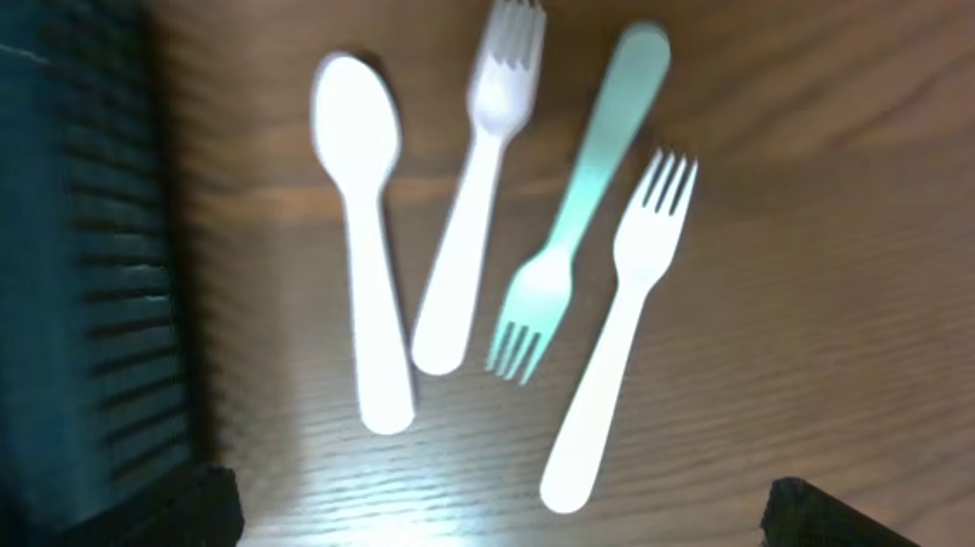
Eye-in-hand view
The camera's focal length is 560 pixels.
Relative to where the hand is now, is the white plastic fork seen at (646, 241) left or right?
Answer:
Confirmed: right.
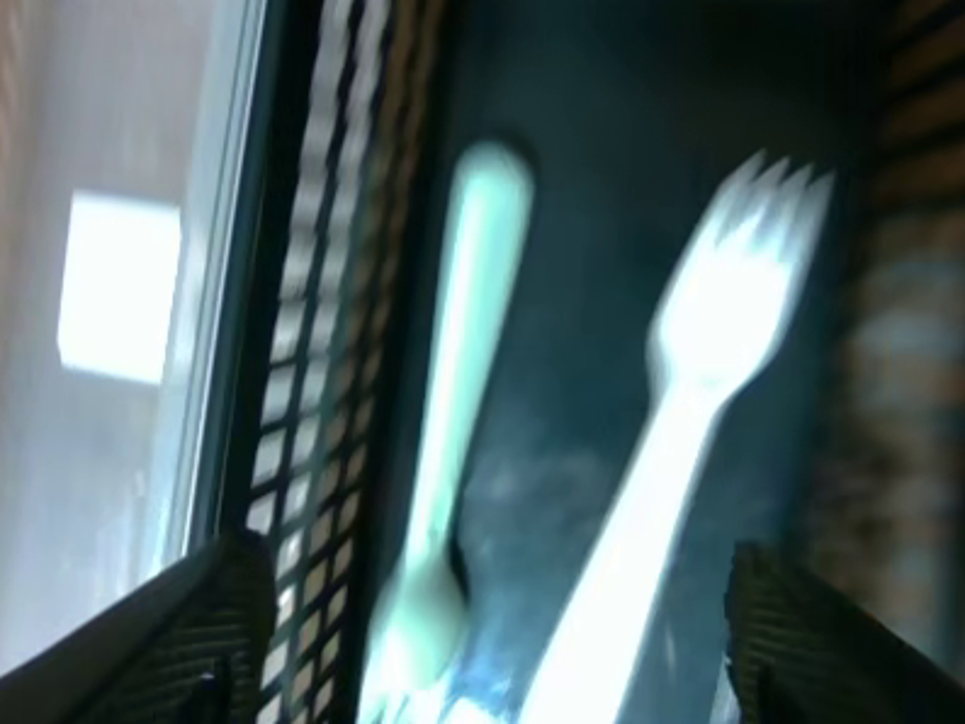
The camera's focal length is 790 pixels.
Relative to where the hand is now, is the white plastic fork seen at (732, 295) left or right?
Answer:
Confirmed: right.
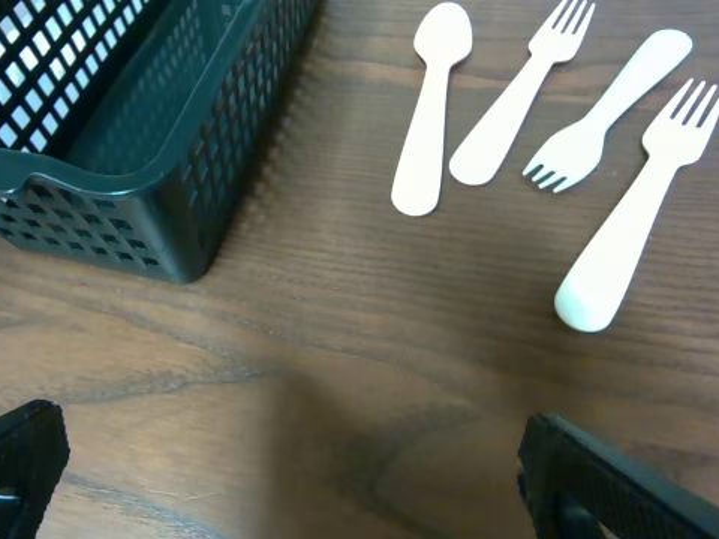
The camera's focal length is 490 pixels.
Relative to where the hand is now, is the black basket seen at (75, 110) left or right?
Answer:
Confirmed: left.
